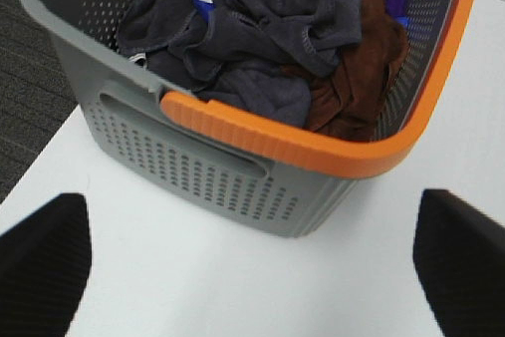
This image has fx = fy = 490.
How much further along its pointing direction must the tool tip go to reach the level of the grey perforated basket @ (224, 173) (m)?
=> 0.201m
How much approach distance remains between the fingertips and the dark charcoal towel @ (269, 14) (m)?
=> 0.336m
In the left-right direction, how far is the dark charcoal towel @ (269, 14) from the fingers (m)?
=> 0.020m right
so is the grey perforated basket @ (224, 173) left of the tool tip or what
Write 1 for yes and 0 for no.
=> 1
